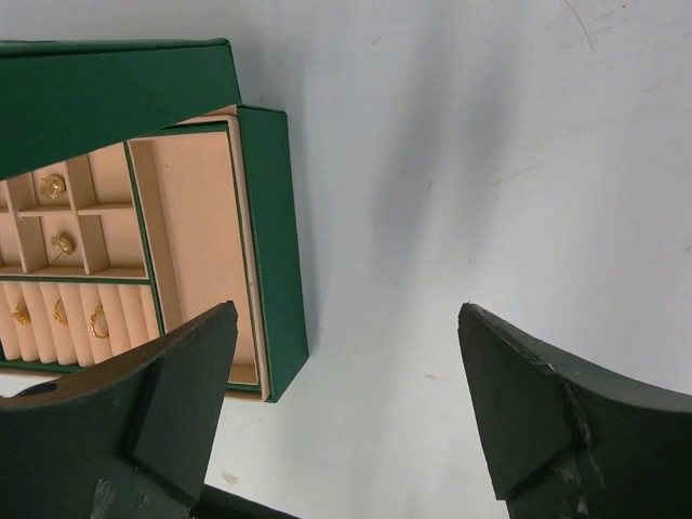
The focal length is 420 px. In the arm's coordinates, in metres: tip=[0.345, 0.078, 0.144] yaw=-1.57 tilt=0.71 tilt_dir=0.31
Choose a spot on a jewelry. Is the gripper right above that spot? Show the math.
Jewelry: pixel (100, 310)
Where the gripper would land: (400, 246)
Offset right in the picture ≈ -0.189 m
Offset up in the picture ≈ -0.041 m
Picture right, in the arm's axes = (cos(yaw), sin(yaw)) = (cos(-1.57), sin(-1.57)) = (0.001, -1.000)
Picture up, in the arm's axes = (-sin(yaw), cos(yaw)) = (1.000, 0.001)
Move = offset right × picture right + offset up × picture up = -0.189 × (0.001, -1.000) + (-0.041) × (1.000, 0.001) = (-0.041, 0.189) m
New position = tip + move = (0.345, 0.078) + (-0.041, 0.189) = (0.304, 0.267) m
Length of the move = √((-0.041)² + 0.189²) = 0.193 m
Lined up (within 0.02 m)? 0.193 ≥ 0.02, so no
